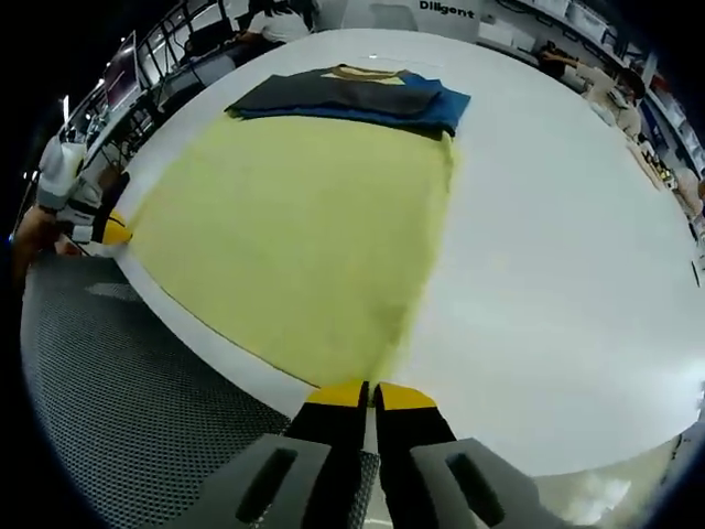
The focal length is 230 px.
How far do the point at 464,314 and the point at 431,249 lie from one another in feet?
0.16

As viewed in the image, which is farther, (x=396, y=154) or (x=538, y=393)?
(x=396, y=154)

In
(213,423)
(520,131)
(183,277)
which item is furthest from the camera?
(520,131)

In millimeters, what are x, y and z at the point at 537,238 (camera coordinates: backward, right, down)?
(-155, 143, -32)

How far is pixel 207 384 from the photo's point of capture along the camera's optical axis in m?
0.12

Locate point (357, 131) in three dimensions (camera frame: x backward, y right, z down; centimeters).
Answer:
(-20.6, -0.8, -14.9)

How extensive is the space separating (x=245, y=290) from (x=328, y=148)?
0.15m

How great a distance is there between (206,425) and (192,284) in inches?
4.40

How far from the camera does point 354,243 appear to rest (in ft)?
0.52

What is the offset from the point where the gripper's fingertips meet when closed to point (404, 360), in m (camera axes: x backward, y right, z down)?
(-0.001, 0.012, -0.006)

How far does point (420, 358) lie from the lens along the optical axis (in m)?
0.13

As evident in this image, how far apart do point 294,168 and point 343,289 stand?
126mm

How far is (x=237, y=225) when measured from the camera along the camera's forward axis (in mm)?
170

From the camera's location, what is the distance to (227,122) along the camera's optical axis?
0.808 feet

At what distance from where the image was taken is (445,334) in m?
0.13

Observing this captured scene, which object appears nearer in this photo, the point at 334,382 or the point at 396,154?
the point at 334,382

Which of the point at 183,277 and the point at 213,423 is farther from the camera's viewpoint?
the point at 183,277

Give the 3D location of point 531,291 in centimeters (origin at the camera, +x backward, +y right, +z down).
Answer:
(-13.9, 12.2, 1.1)

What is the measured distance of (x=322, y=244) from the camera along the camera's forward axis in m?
0.16

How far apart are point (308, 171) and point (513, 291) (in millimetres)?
191

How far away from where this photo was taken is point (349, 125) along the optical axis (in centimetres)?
21.2

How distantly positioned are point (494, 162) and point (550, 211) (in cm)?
7.4

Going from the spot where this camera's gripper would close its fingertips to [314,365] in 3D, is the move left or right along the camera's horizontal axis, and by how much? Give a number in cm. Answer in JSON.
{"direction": "left", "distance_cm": 4.2}

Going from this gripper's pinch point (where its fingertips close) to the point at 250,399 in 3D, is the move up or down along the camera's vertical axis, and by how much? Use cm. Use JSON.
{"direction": "down", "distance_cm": 2.5}

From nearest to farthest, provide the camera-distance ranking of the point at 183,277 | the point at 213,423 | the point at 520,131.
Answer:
the point at 213,423, the point at 183,277, the point at 520,131

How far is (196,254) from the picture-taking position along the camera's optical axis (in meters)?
0.16

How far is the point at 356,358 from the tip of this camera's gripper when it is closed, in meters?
0.02
